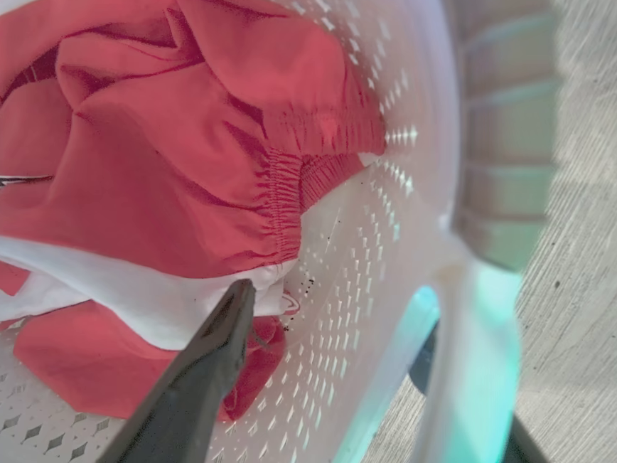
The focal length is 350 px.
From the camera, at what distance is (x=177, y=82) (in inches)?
5.49

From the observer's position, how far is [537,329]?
20.8 cm

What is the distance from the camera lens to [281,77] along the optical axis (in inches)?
4.94

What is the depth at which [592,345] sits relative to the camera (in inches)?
8.04

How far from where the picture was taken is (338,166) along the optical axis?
0.153m

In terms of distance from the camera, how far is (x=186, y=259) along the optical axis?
0.148 m

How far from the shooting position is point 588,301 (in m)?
0.197

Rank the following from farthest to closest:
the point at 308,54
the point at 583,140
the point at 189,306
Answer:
the point at 583,140 → the point at 189,306 → the point at 308,54

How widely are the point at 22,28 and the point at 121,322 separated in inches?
5.22

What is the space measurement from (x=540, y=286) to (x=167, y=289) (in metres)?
0.201

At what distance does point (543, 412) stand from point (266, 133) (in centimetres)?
25.1

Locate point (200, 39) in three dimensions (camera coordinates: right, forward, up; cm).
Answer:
(-4.0, 12.9, 7.1)

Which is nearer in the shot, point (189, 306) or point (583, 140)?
point (189, 306)

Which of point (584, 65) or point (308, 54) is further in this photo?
point (584, 65)

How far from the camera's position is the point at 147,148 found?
0.472 feet

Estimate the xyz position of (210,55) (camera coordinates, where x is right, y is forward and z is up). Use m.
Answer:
(-0.036, 0.129, 0.065)

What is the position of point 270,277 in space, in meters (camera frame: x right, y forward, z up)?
(-0.017, 0.158, -0.021)

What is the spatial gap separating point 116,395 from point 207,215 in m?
0.095

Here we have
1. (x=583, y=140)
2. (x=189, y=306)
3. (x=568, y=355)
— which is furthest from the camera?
(x=568, y=355)

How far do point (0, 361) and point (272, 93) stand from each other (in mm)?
188

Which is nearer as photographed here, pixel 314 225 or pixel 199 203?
pixel 199 203

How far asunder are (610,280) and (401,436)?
17.0cm

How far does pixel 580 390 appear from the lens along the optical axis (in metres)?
0.215
